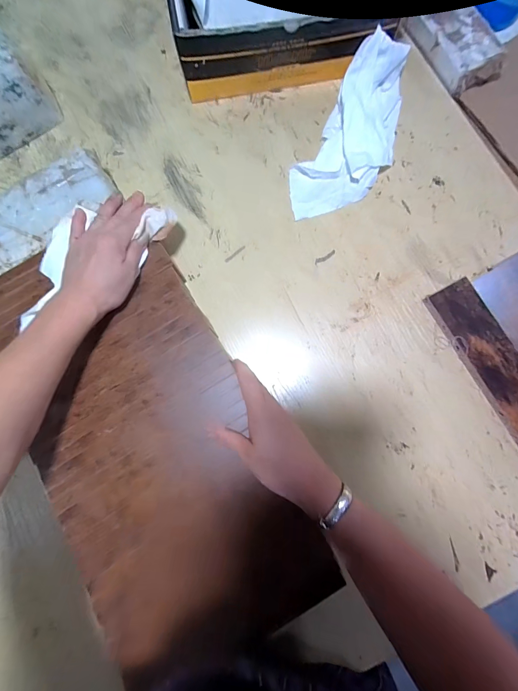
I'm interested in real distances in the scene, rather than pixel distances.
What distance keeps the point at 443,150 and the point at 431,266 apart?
0.185 meters

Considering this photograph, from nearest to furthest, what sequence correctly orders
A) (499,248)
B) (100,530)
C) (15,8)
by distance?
(100,530) → (499,248) → (15,8)

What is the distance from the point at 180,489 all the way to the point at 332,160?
19.01 inches

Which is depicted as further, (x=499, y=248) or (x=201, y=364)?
(x=499, y=248)

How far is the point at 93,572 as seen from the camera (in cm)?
33.7

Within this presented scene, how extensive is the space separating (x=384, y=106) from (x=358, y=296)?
303 millimetres

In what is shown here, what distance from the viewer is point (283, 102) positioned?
488mm

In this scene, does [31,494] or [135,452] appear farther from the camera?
[31,494]

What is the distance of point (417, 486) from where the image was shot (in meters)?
0.391

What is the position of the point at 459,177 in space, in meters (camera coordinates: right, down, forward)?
(0.297, -0.248, 0.459)

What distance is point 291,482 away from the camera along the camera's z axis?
30.4 centimetres

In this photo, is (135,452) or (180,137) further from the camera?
(180,137)

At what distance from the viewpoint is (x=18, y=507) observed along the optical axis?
40.6cm

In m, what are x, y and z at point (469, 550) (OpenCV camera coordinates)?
(0.256, 0.249, 0.378)

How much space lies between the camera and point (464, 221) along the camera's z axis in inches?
17.77

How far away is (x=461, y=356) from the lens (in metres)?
0.407

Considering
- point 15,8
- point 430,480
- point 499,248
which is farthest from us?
point 15,8

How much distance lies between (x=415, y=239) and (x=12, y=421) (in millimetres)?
522

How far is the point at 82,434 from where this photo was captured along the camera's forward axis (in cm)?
35.7

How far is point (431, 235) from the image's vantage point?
0.447m

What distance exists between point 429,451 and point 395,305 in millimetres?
196

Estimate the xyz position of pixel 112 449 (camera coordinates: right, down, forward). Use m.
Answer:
(-0.166, 0.118, 0.352)

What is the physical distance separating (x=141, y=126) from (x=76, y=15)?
0.221 m
